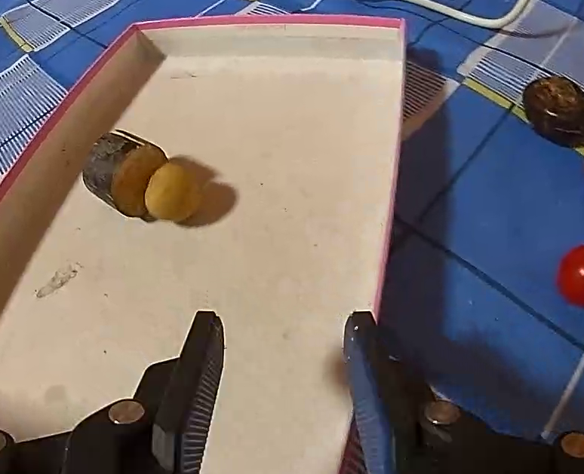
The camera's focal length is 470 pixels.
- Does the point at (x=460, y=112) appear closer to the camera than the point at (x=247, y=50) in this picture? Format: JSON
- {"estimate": true}
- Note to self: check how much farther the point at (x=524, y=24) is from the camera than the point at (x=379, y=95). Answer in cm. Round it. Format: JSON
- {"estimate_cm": 4}
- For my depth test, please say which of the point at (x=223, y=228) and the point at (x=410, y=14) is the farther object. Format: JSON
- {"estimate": "point at (x=410, y=14)"}
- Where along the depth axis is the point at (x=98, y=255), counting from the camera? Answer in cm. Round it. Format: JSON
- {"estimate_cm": 21}
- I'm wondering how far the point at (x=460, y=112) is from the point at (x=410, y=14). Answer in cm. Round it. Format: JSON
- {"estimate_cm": 11}
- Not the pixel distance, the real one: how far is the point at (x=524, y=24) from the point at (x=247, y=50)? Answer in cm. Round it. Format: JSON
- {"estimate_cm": 21}
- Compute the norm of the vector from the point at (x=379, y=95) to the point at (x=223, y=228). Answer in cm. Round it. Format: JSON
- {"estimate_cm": 12}
